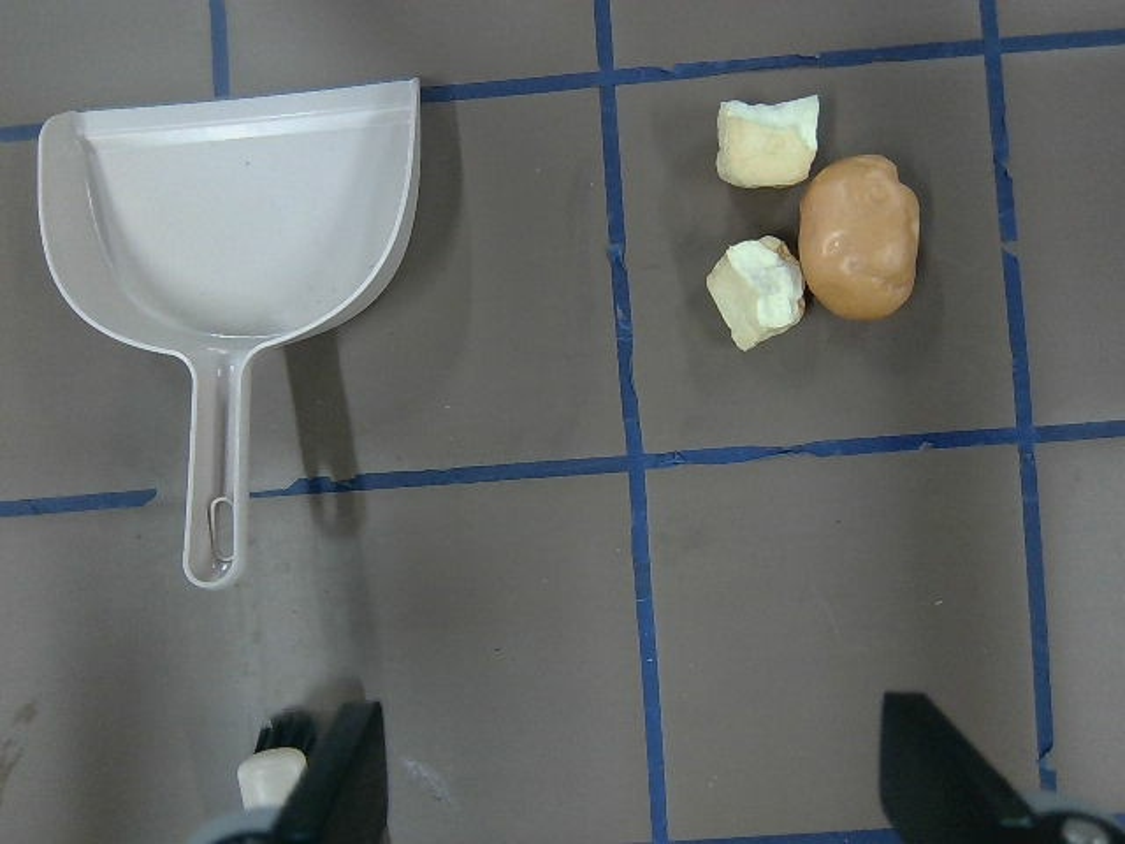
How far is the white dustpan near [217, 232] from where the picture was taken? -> 0.511 m
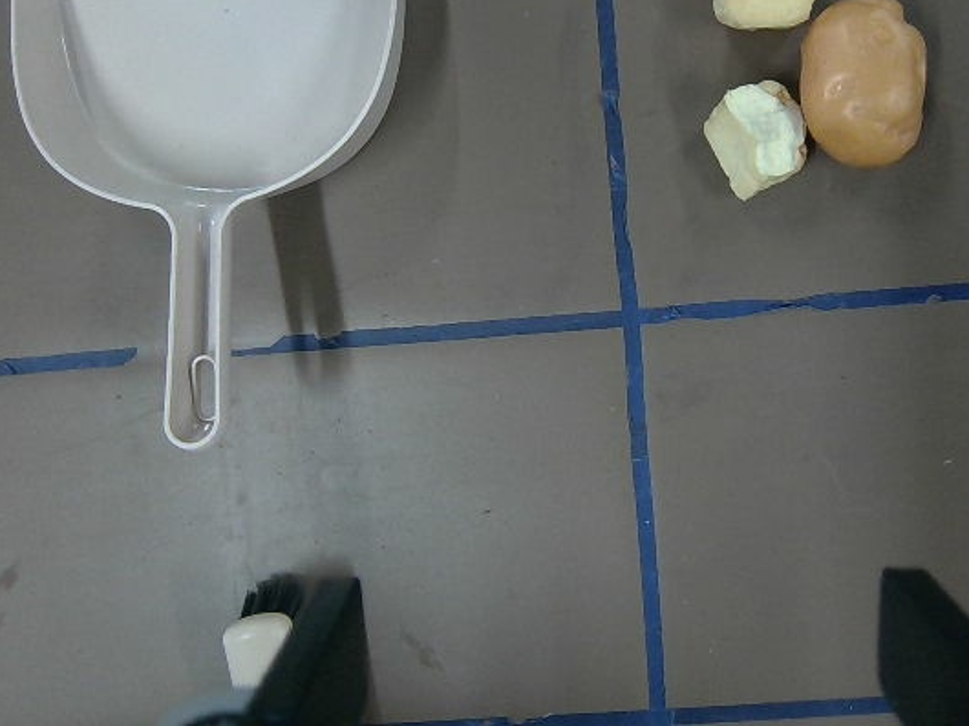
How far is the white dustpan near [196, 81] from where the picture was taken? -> 0.512 m
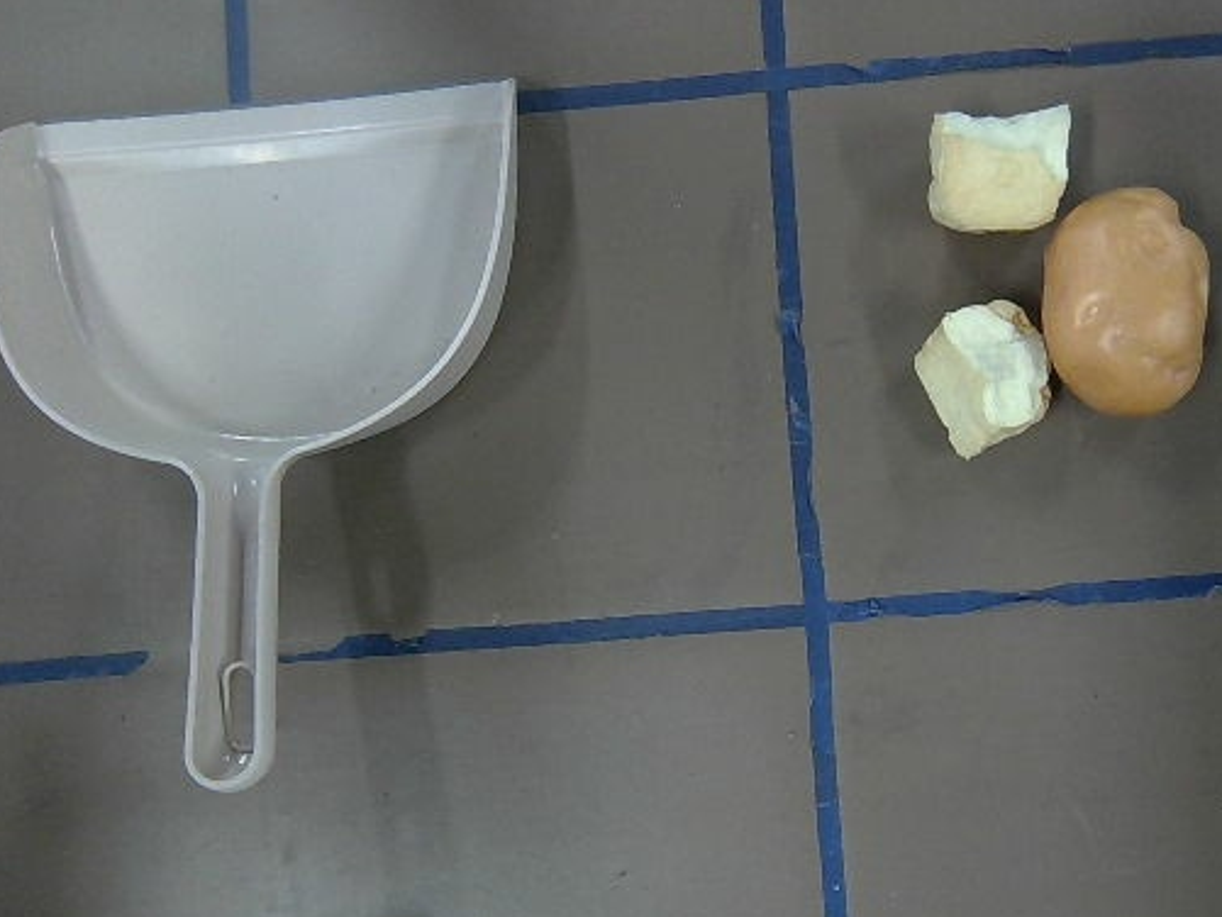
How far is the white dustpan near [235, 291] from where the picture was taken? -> 0.507 m
